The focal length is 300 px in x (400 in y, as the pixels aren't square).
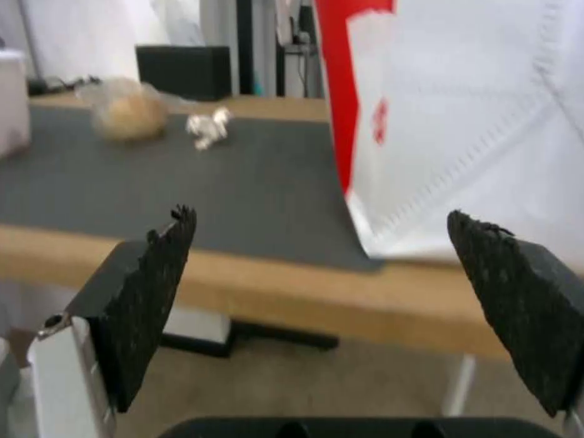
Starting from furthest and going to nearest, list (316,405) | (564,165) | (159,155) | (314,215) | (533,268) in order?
(316,405)
(159,155)
(314,215)
(564,165)
(533,268)

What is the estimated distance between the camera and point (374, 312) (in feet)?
0.686

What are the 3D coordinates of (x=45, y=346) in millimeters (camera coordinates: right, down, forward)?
(-52, 20, 65)

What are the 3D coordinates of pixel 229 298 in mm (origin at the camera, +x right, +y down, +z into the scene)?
(-45, 43, 221)

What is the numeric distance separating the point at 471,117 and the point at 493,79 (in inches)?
0.80

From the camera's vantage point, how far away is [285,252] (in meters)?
0.243

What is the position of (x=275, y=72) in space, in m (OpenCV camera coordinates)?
(-0.082, -0.547, 1.517)

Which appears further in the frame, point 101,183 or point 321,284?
point 101,183

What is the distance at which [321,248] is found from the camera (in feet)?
0.815

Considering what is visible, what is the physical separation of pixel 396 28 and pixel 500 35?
0.202 feet

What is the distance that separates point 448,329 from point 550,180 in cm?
9.8

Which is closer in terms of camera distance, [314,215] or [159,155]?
[314,215]

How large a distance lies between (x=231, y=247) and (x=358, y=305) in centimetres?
10.5

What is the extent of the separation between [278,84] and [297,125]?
3.510 ft

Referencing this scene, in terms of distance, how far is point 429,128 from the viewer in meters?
0.203

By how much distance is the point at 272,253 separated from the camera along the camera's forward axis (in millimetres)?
242

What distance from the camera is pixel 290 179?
356mm

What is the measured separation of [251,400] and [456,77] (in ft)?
3.610

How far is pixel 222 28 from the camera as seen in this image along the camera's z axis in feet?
3.086

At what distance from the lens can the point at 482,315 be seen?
19.8cm

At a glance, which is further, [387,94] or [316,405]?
[316,405]

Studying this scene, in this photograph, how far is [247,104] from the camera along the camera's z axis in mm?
727

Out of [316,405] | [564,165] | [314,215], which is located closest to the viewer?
[564,165]
